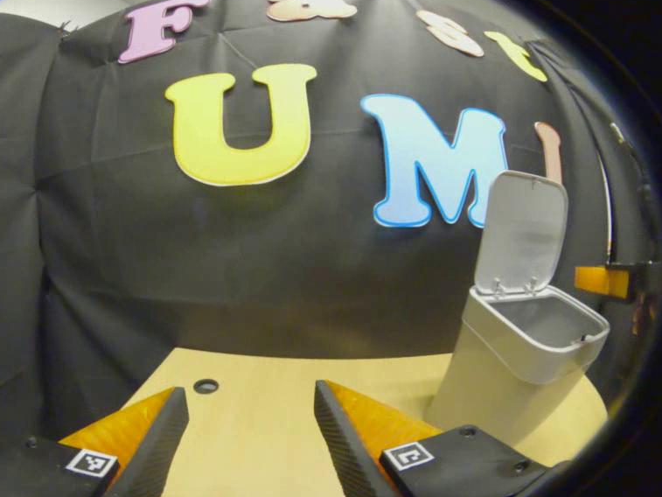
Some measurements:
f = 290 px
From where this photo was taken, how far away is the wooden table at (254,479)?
Roughly 29.0 centimeters from the viewpoint.

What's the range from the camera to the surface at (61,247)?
Looks like 55.6 centimeters.

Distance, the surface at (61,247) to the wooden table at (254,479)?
My estimate is 88.5 centimeters.

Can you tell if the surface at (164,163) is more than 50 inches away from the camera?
No.

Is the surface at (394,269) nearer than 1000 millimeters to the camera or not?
Yes.

